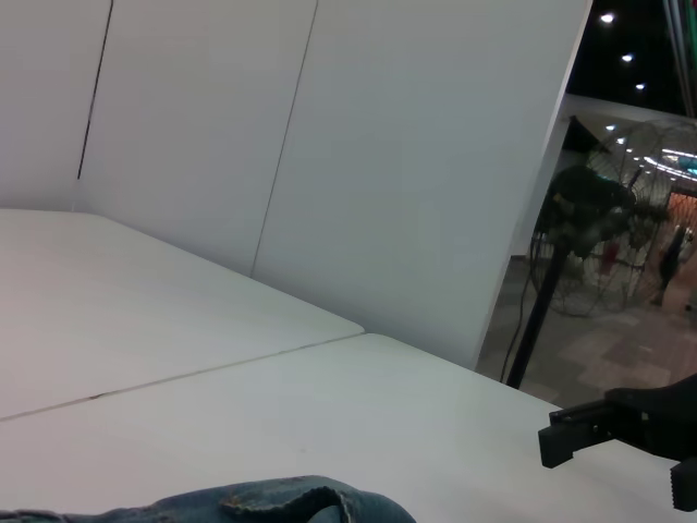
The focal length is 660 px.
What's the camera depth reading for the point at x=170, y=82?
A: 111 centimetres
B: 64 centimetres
A
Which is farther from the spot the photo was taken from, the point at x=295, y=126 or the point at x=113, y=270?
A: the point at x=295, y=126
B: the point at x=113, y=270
A
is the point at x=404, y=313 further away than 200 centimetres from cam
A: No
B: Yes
A
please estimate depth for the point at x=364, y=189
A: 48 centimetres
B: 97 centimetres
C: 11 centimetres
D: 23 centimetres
B
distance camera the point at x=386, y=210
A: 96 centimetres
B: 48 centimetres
A
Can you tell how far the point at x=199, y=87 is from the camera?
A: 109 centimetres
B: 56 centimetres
A
